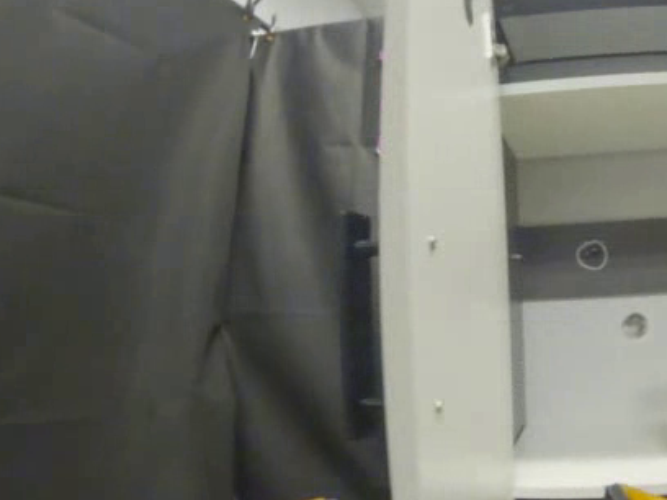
Compare the depth of the spot at pixel (267, 357) and the spot at pixel (640, 245). Which is farther? -> The spot at pixel (267, 357).
Compare the depth of the spot at pixel (394, 441) and the spot at pixel (558, 156). Which is farther? -> The spot at pixel (558, 156).
Compare the depth of the spot at pixel (270, 12) and the spot at pixel (221, 123). Which is farther? -> The spot at pixel (270, 12).
So how far away from us is the spot at pixel (473, 182) in this picture? Roughly is fine. Say it as you would aloud. -> Thirty-six centimetres.
